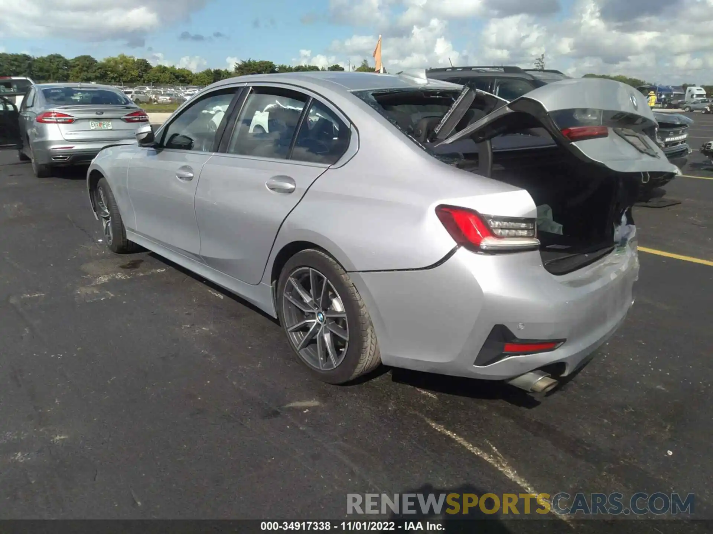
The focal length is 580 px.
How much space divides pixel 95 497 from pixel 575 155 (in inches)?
101

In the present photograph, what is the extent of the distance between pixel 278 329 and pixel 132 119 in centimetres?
736

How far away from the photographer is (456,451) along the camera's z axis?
107 inches

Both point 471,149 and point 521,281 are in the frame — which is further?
point 471,149

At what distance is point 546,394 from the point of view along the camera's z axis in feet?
10.3

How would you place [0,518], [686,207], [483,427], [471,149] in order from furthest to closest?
[686,207]
[471,149]
[483,427]
[0,518]

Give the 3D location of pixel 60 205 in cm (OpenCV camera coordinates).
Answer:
(-417, -87, 818)

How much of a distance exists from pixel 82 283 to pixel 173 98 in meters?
41.1

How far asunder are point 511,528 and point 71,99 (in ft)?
33.9

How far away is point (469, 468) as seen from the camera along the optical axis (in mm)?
2600

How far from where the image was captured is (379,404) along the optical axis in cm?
311

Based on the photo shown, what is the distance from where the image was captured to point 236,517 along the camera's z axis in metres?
2.32

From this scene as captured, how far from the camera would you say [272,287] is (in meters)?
3.51

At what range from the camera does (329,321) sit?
318cm

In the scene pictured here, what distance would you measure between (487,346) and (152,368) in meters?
2.05

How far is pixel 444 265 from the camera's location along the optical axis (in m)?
2.53

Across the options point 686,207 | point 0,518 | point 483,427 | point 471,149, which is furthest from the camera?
point 686,207

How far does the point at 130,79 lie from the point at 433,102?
269 feet

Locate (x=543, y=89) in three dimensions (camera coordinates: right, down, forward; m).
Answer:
(0.83, -0.79, 2.58)

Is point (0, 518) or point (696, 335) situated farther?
point (696, 335)

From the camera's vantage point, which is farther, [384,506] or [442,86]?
[442,86]

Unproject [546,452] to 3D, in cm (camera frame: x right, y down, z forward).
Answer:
(89, 87, 271)

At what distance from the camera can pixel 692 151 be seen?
1498cm
